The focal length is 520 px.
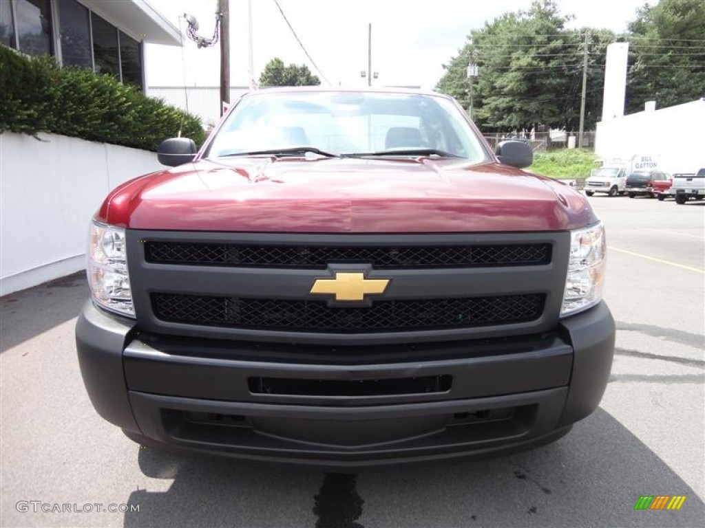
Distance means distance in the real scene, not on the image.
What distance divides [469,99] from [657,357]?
2329 inches

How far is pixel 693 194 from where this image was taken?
23.0 meters

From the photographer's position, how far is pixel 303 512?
225 centimetres

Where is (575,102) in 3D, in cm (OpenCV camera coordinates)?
(2521, -1829, 5906)

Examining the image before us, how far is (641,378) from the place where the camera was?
388 cm

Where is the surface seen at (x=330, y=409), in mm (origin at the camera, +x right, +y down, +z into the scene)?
(-76, 513, 1845)

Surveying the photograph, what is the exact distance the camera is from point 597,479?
2537mm

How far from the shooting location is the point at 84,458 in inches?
107

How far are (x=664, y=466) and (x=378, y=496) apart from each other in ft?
4.99

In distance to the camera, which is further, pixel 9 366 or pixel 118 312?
pixel 9 366

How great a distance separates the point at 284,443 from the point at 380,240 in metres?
0.82

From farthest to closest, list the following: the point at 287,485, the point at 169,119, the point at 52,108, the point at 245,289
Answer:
the point at 169,119
the point at 52,108
the point at 287,485
the point at 245,289

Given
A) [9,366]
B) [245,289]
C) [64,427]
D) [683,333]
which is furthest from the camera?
[683,333]

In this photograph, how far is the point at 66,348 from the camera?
173 inches

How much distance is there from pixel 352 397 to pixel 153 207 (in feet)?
3.32

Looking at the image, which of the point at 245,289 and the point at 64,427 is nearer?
the point at 245,289

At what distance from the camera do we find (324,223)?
1.86 meters

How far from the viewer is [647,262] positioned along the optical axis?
28.6 feet

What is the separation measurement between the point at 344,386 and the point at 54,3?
12419 millimetres

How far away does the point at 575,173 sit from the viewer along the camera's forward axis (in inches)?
1640

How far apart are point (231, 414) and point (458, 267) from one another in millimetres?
988

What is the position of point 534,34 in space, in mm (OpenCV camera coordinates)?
(19809, -24976, 56938)

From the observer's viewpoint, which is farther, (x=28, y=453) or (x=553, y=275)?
(x=28, y=453)
